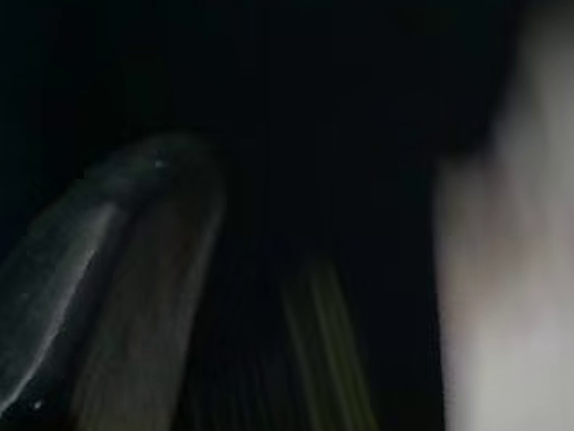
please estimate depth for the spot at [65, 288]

0.066 m

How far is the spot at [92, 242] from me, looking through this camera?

0.070 m

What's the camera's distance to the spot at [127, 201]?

0.075 m

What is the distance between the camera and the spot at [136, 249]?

0.072 m

